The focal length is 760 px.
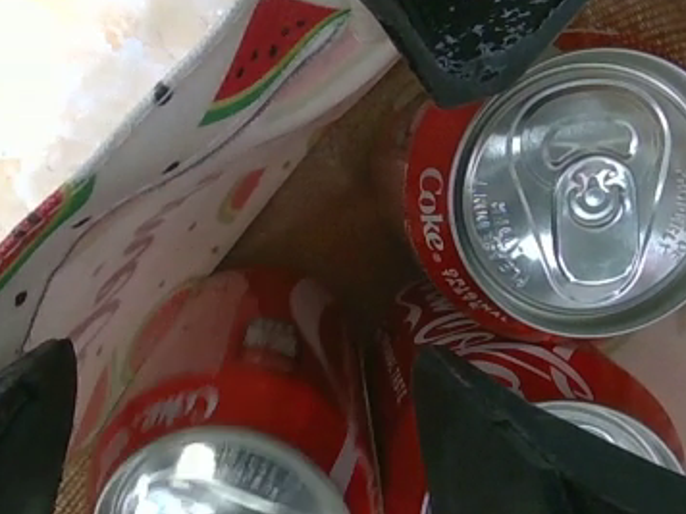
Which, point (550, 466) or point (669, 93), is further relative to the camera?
point (669, 93)

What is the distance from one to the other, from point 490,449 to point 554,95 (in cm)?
6.9

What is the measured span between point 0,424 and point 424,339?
109mm

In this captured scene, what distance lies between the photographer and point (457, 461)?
0.409 feet

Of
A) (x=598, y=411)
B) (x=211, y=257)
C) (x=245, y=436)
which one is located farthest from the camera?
(x=211, y=257)

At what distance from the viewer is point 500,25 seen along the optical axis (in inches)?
4.00

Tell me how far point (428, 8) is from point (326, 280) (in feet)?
0.542

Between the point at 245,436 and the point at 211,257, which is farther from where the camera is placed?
the point at 211,257

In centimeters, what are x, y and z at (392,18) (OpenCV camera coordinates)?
(0.6, -3.0, 9.6)

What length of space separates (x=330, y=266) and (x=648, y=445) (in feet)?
0.412

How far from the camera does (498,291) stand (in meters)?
0.147

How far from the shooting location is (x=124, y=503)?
0.130 m

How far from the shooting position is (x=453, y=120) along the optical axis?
14.5cm

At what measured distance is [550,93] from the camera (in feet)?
0.467

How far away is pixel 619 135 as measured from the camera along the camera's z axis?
14.3cm

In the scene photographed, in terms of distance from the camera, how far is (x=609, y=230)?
0.476 ft

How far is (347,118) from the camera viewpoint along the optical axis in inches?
9.78

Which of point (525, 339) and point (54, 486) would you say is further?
point (525, 339)

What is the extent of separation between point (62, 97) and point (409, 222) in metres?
0.148

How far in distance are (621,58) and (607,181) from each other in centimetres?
2.2

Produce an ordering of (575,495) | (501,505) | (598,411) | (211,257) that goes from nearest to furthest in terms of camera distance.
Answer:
(575,495) → (501,505) → (598,411) → (211,257)

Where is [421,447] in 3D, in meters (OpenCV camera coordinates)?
(0.015, 0.037, 0.151)

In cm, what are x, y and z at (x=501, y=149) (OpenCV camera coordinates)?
(2.9, -2.0, 14.3)
